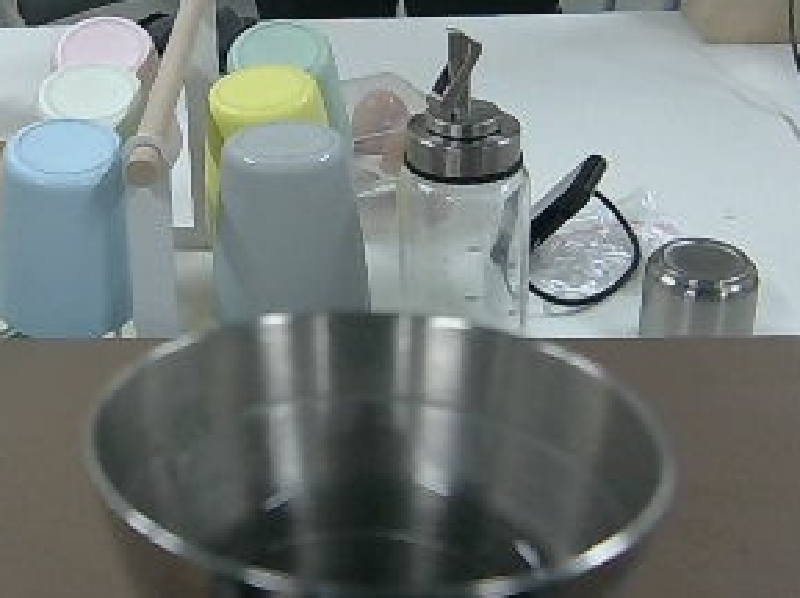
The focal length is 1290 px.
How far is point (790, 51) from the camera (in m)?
1.057
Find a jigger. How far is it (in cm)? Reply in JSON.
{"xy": [383, 519], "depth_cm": 23.9}
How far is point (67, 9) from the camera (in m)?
2.103
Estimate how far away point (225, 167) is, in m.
0.559
